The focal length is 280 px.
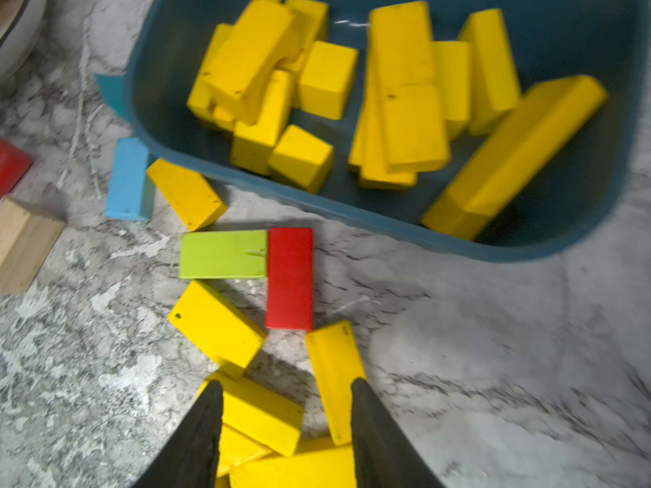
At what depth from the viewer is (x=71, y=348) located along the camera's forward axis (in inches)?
7.29

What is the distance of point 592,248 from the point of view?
19.6 cm

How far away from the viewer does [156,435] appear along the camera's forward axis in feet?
0.58

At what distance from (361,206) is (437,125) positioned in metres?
0.06

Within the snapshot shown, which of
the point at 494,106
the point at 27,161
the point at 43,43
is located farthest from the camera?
the point at 43,43

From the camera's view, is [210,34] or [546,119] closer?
[546,119]

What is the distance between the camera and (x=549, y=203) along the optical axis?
0.16 metres

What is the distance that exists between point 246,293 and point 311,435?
92 millimetres

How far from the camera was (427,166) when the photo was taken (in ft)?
0.54

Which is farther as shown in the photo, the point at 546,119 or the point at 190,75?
the point at 190,75

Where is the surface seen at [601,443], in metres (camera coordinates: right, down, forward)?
(0.148, 0.102, 0.180)

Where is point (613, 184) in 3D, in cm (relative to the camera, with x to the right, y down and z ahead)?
(11.5, -2.3, 13.2)

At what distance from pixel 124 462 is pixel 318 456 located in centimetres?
13.2

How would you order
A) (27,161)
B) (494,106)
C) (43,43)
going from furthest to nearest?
(43,43) → (27,161) → (494,106)

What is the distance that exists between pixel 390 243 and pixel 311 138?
82mm

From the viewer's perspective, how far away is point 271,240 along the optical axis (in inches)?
7.13

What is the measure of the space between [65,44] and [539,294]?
42.1 centimetres

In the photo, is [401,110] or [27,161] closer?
[401,110]

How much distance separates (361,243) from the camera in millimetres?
196

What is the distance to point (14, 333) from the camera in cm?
18.6

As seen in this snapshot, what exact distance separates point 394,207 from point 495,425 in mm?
133

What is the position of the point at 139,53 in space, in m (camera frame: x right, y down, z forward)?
(-0.106, -0.101, 0.145)

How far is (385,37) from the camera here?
167mm
